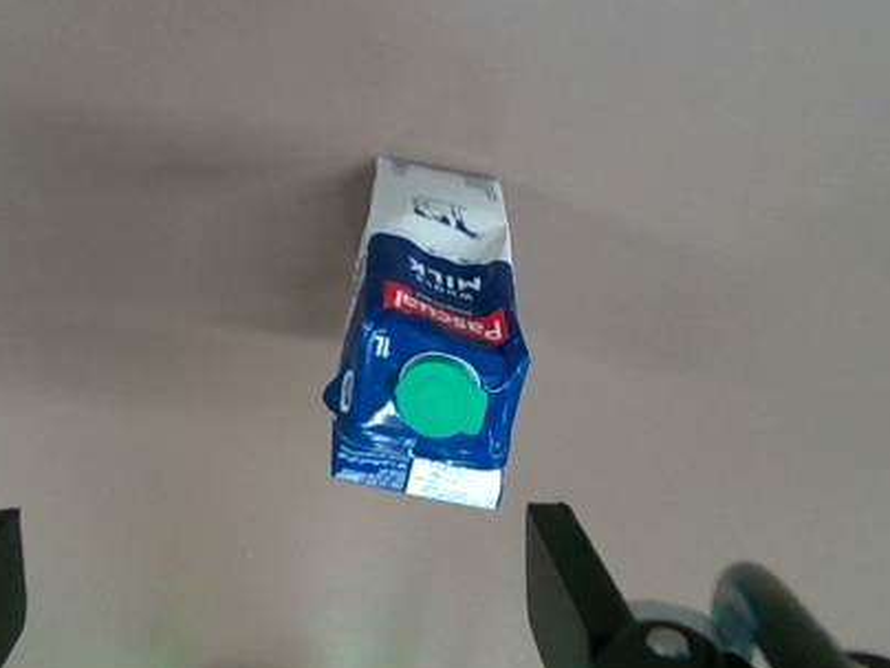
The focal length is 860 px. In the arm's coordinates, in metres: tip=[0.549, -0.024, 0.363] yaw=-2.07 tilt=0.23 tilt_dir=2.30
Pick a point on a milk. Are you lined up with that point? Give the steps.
Milk: pixel (428, 347)
Spot straight below the gripper: (354, 112)
Error right in the image ≈ 0.037 m
Error up in the image ≈ -0.053 m
Image right, in the arm's axes = (cos(yaw), sin(yaw)) = (cos(-2.07), sin(-2.07)) = (-0.479, -0.878)
Image up, in the arm's axes = (-sin(yaw), cos(yaw)) = (0.878, -0.479)
Move = error right · image right + error up · image up = 0.037 · (-0.479, -0.878) + (-0.053) · (0.878, -0.479) = (-0.064, -0.007) m
Target = tip + move = (0.549, -0.024) + (-0.064, -0.007) = (0.485, -0.031) m
Distance to move = √((-0.064)² + (-0.007)²) = 0.064 m
Lined up (within 0.02 m)? 0.064 ≥ 0.02, so no
